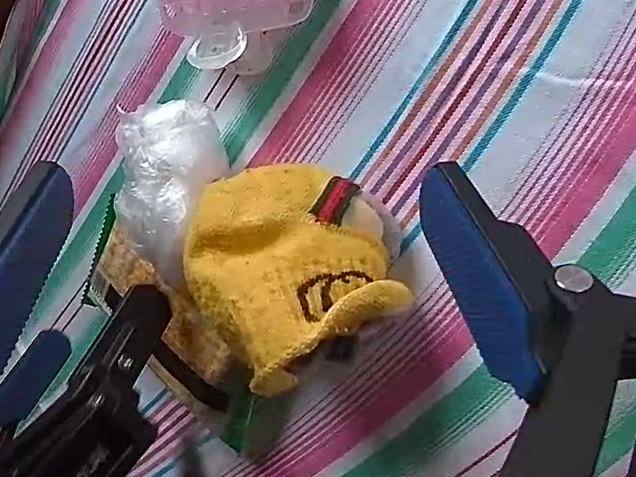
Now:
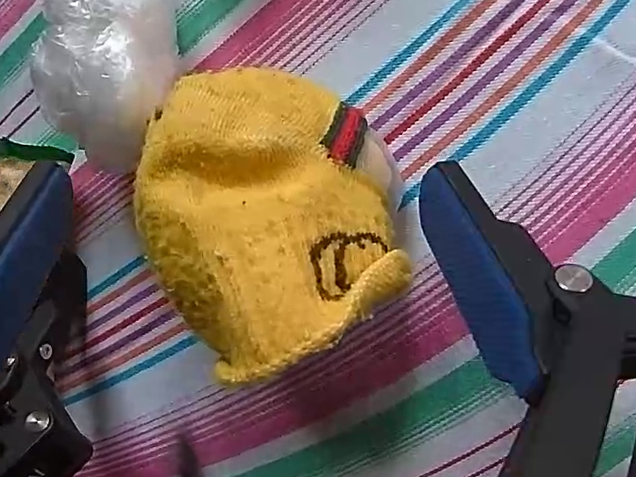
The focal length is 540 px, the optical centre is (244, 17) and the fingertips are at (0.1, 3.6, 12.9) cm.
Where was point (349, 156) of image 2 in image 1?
[334, 217]
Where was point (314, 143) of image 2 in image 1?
[302, 213]
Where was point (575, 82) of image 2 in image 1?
[526, 115]
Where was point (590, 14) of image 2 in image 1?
[531, 53]
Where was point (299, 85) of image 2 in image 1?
[293, 173]
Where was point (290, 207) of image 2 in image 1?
[281, 261]
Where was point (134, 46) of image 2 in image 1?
[187, 194]
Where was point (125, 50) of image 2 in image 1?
[180, 199]
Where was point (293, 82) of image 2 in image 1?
[288, 172]
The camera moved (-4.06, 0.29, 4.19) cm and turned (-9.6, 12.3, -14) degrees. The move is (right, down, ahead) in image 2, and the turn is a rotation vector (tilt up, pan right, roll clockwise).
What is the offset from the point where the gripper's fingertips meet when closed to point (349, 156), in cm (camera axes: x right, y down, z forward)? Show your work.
Match in image 1: (334, 217)
Lens distortion: significant, but it mostly cancels in the depth
Corrected for the turn = (334, 217) rotated by (9.6, -12.3, 14) degrees = (179, 120)
Shift in x = 179 - 349 = -170 px
Pixels from centre = 179 - 244 = -65 px
Depth = (focal length · move right - pixels from centre · move ahead) / shift = (540 · (-4.06) - (-65) · 4.19) / (-170) = (-2192.4 - (-272.35)) / (-170) = -1920.05 / (-170) = 11.3 cm
Right of the camera = (x - centre x) · depth / focal length = (349 - 244) · 11.3 / 540 = 2.2 cm
Down from the camera = (y - centre y) · depth / focal length = (156 - 17) · 11.3 / 540 = 2.9 cm
From the fingertips = (right, down, depth) - fingertips = (2.2, 2.9, 11.3) - (0.1, 3.6, 12.9) = (2.1, -0.7, -1.6) cm
Is that point where the fingertips would close? maybe
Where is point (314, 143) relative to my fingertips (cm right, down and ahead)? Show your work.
Match in image 1: (302, 213)
Lens distortion: small
Corrected for the turn = (302, 213) rotated by (9.6, -12.3, 14) degrees = (150, 111)
Shift in x = 150 - 314 = -164 px
Pixels from centre = 150 - 244 = -94 px
Depth = (focal length · move right - pixels from centre · move ahead) / shift = (540 · (-4.06) - (-94) · 4.19) / (-164) = (-2192.4 - (-393.86)) / (-164) = -1798.54 / (-164) = 11.0 cm
Right of the camera = (x - centre x) · depth / focal length = (314 - 244) · 11.0 / 540 = 1.4 cm
Down from the camera = (y - centre y) · depth / focal length = (143 - 17) · 11.0 / 540 = 2.6 cm
From the fingertips = (right, down, depth) - fingertips = (1.4, 2.6, 11.0) - (0.1, 3.6, 12.9) = (1.3, -1.0, -1.9) cm
Is that point where the fingertips would close? maybe
